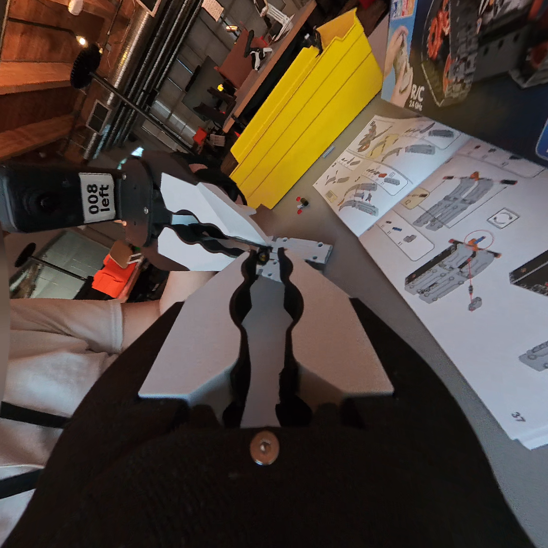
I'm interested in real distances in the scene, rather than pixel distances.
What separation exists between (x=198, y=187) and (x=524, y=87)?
0.185m

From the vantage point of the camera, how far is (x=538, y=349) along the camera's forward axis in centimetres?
12.4

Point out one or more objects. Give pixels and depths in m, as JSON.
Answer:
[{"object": "light grey brick assembly", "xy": [306, 249], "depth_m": 0.291}, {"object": "open instruction booklet", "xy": [456, 265], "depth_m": 0.171}, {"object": "yellow bin", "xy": [303, 120], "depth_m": 0.387}]

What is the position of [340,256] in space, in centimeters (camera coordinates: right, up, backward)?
(7.0, 1.9, -26.8)

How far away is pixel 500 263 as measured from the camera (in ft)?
0.500

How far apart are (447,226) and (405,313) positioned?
0.071 meters

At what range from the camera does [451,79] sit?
0.179 m

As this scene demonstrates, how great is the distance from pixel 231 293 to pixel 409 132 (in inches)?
10.62

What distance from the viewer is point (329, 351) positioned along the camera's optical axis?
75mm

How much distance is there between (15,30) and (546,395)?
607.4 centimetres

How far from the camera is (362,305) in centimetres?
9.4

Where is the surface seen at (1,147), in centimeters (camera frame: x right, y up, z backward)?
(-451.0, 209.0, -405.7)

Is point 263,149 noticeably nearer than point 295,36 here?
Yes

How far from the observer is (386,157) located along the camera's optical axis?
265 mm

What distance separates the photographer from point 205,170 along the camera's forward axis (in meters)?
0.196

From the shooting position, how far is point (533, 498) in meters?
0.105

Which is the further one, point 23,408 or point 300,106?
point 300,106

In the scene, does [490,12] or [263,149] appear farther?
[263,149]
